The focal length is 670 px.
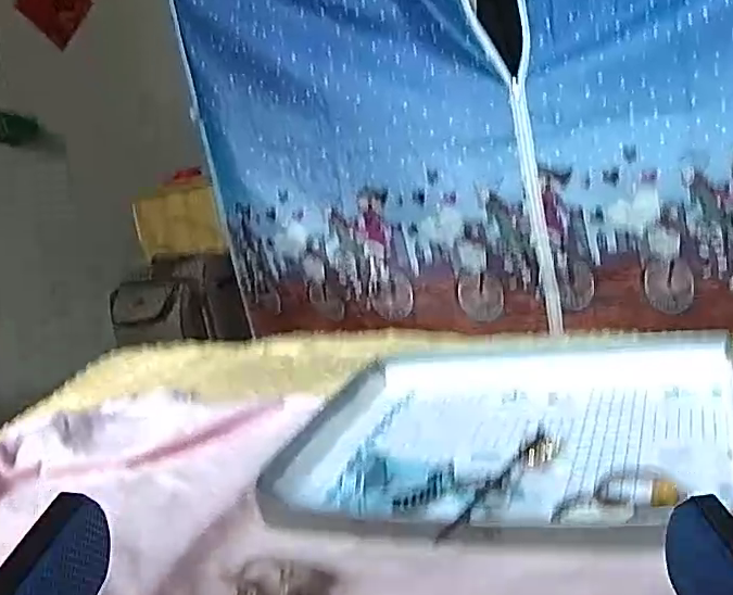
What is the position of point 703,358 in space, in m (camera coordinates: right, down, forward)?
(0.295, 0.053, 0.533)

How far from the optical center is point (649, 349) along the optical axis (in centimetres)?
56.0

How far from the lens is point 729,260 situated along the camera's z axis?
103.9cm

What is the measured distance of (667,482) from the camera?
0.41 m

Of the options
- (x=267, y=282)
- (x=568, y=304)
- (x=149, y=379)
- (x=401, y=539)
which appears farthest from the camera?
(x=267, y=282)

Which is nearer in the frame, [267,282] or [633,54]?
[633,54]

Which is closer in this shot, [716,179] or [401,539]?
[401,539]

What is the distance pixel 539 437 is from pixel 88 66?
2.69 metres

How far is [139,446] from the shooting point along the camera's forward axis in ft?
1.93

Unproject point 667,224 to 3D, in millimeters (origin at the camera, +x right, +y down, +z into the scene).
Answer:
(520, -129, 1072)

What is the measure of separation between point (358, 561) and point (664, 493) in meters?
0.21

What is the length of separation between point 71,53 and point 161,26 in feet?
1.77

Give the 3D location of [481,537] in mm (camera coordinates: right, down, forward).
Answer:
(71, 150, 395)

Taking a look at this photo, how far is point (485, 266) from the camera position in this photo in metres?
1.27

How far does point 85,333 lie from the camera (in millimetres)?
2506

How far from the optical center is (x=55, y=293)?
2.39m

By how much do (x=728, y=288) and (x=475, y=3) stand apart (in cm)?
69.7

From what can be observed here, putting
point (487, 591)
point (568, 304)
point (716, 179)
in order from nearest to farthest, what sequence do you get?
point (487, 591)
point (716, 179)
point (568, 304)

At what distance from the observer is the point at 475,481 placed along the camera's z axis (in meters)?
0.47

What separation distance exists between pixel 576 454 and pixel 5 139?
241.4 cm

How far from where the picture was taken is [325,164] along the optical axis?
1.37m

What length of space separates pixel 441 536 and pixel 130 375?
594 millimetres

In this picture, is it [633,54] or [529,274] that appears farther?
[529,274]
